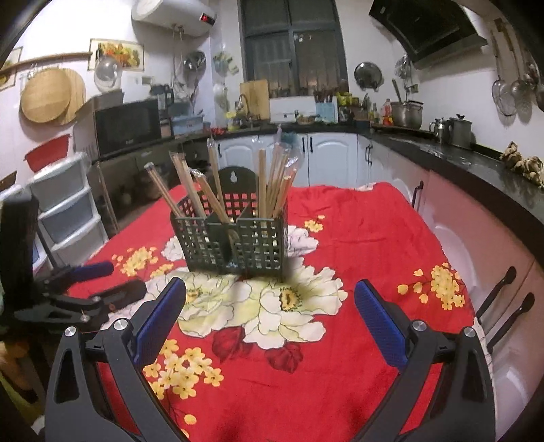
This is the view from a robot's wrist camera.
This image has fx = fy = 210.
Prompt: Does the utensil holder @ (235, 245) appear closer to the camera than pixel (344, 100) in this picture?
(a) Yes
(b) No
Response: a

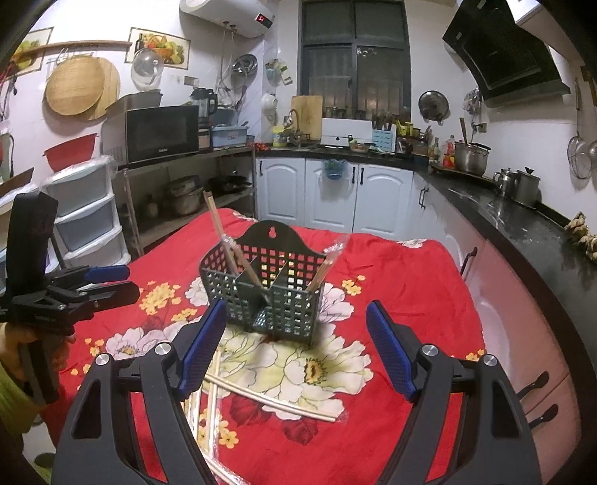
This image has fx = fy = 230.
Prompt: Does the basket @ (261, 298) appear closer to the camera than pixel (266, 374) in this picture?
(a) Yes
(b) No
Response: b

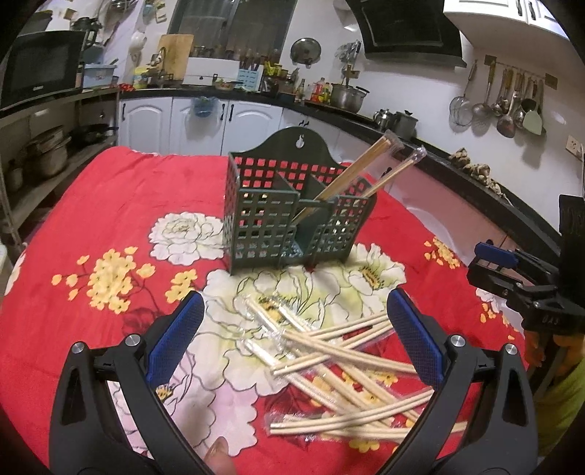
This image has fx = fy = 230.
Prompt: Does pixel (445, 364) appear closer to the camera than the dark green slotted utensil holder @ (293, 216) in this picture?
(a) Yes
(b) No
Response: a

